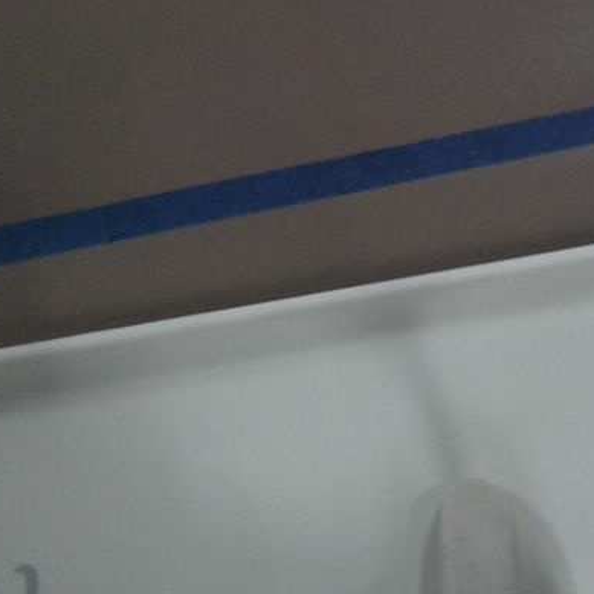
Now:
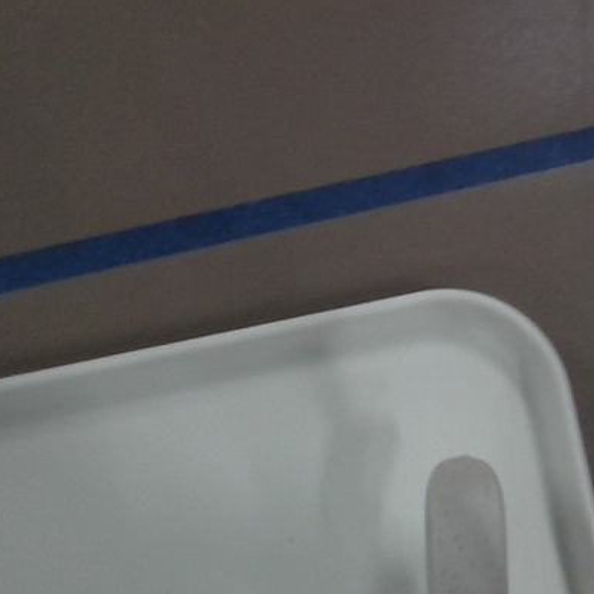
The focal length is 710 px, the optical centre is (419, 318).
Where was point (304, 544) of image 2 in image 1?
[506, 518]
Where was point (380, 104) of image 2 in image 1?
[575, 31]
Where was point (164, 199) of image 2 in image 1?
[341, 135]
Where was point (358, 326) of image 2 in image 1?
[563, 274]
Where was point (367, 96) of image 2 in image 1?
[560, 22]
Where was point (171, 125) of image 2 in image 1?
[347, 55]
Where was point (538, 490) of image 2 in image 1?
out of view
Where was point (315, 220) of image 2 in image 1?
[506, 159]
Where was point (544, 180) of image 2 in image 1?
out of view
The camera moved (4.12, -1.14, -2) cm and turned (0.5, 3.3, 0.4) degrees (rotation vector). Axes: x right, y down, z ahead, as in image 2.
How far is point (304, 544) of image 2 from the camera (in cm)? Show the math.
Same point in image 1: (506, 518)
Lens distortion: small
Corrected for the turn = (506, 518) rotated by (-0.5, -3.3, -0.4) degrees = (466, 523)
Shift in x = 466 - 304 = 162 px
Pixels from centre = 466 - 419 = 47 px
Depth = (focal length * move right - pixels from centre * move ahead) / shift = (710 * 4.12 - 47 * (-2)) / 162 = (2925.2 - (-94)) / 162 = 3019.2 / 162 = 18.6 cm
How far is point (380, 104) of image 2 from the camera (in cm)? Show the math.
Same point in image 1: (575, 31)
Lens distortion: small
Corrected for the turn = (575, 31) rotated by (-0.5, -3.3, -0.4) degrees = (530, 40)
Shift in x = 530 - 380 = 150 px
Pixels from centre = 530 - 419 = 111 px
Depth = (focal length * move right - pixels from centre * move ahead) / shift = (710 * 4.12 - 111 * (-2)) / 150 = (2925.2 - (-222)) / 150 = 3147.2 / 150 = 21.0 cm
